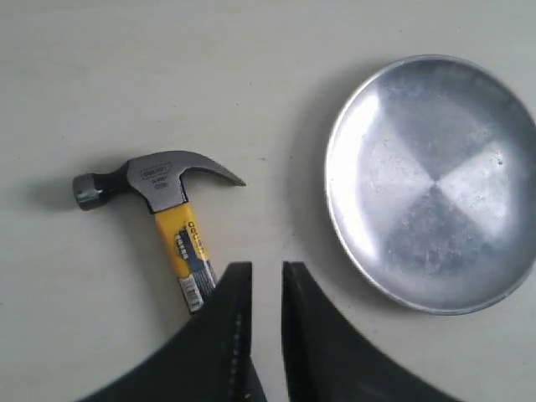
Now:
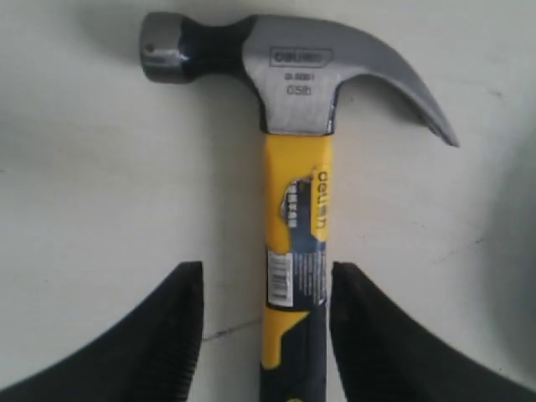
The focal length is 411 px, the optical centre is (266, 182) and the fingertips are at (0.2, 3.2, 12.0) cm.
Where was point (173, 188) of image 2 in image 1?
[113, 271]
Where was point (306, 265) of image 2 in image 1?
[202, 277]
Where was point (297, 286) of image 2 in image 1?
[203, 293]
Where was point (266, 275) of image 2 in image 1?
[183, 295]
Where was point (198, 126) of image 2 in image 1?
[117, 229]
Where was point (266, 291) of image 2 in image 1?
[187, 305]
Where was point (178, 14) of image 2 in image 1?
[89, 173]
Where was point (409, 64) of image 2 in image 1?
[206, 157]
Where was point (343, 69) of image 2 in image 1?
[178, 169]
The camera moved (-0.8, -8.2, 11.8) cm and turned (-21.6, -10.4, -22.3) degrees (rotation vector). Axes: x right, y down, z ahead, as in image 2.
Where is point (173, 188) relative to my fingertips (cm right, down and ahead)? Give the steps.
Match in image 1: (113, 271)
Lens distortion: small
Without the rotation = (113, 271) rotated by (21.6, 10.4, 22.3) degrees = (199, 69)
Shift in y = 69 − 188 = -119 px
Pixels from centre = 69 − 182 = -113 px
Depth = (focal length × move down − pixels from centre × move ahead) ÷ shift = (411 × (-8.2) − (-113) × 11.8) ÷ (-119) = (-3370.2 − (-1333.4)) ÷ (-119) = -2036.8 ÷ (-119) = 17.1 cm
Right of the camera = (x − centre x) × depth ÷ focal length = (173 − 266) × 17.1 ÷ 411 = -3.9 cm
Down from the camera = (y − centre y) × depth ÷ focal length = (188 − 182) × 17.1 ÷ 411 = 0.2 cm
From the fingertips = (right, down, depth) − fingertips = (-3.9, 0.2, 17.1) − (0.2, 3.2, 12.0) = (-4.1, -3.0, 5.1) cm
Between the fingers? no
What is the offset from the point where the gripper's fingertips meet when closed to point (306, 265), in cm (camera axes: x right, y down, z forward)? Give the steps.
Match in image 1: (202, 277)
Lens distortion: small
Without the rotation = (202, 277) rotated by (21.6, 10.4, 22.3) degrees = (276, 107)
Shift in y = 107 − 265 = -158 px
Pixels from centre = 107 − 182 = -75 px
Depth = (focal length × move down − pixels from centre × move ahead) ÷ shift = (411 × (-8.2) − (-75) × 11.8) ÷ (-158) = (-3370.2 − (-885)) ÷ (-158) = -2485.2 ÷ (-158) = 15.7 cm
Right of the camera = (x − centre x) × depth ÷ focal length = (306 − 266) × 15.7 ÷ 411 = 1.5 cm
Down from the camera = (y − centre y) × depth ÷ focal length = (265 − 182) × 15.7 ÷ 411 = 3.2 cm
From the fingertips = (right, down, depth) − fingertips = (1.5, 3.2, 15.7) − (0.2, 3.2, 12.0) = (1.3, 0.0, 3.7) cm
Between the fingers? no
